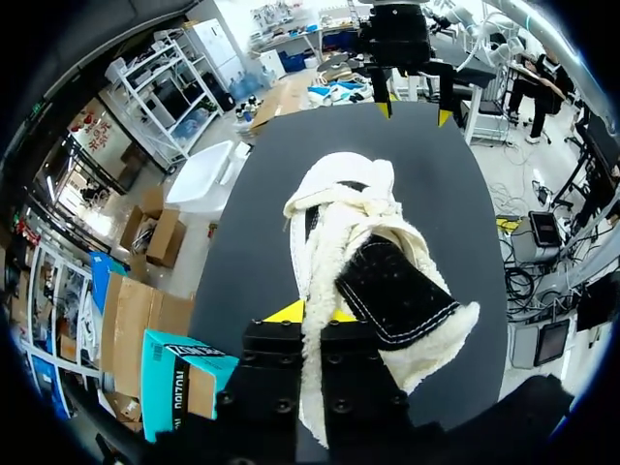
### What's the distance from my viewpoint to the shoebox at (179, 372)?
305 mm

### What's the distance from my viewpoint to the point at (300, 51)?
2935 mm

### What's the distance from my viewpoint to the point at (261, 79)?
2820 mm

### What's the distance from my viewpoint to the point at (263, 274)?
417 mm

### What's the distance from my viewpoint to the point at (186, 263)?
1563 mm

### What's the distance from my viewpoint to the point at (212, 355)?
293 mm

